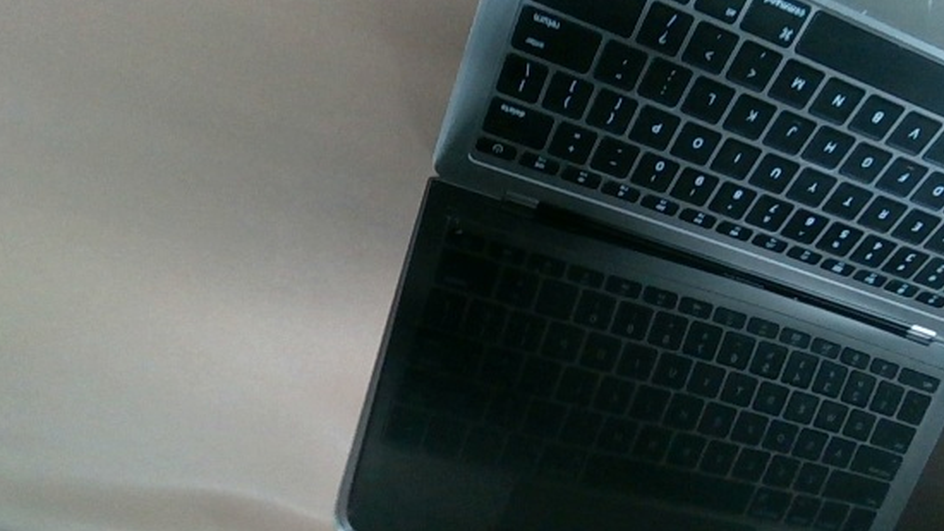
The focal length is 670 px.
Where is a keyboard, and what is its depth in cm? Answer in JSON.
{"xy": [670, 85], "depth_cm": 25.8}
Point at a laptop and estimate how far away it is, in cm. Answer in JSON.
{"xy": [762, 157], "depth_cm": 27.9}
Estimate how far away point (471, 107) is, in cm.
26.5
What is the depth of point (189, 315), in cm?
34.2
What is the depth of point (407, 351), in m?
0.177
